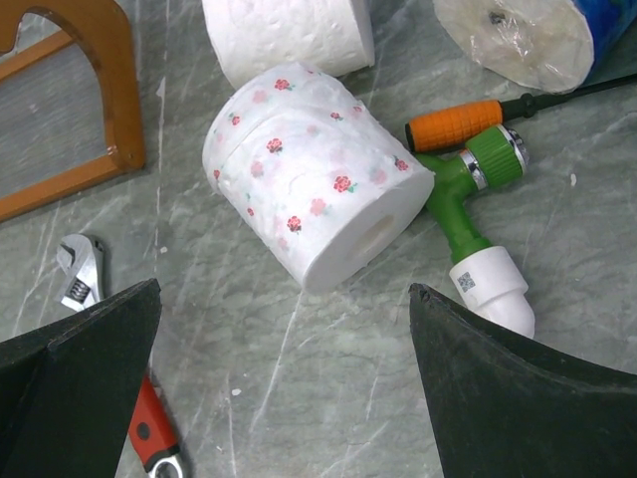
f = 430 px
Between the claim that the printed roll @ <322, 181> is further left than the green hose fitting @ <490, 163> and the claim that the green hose fitting @ <490, 163> is further left than the printed roll @ <322, 181>, which is correct, the second claim or the first claim? Return JSON. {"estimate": "the first claim"}
If a box is put right beside the green hose fitting @ <490, 163> on its right-hand side in the picture, is it horizontally closer to the printed roll @ <322, 181> than the green hose fitting @ <490, 163> is? Return JSON. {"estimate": "no"}
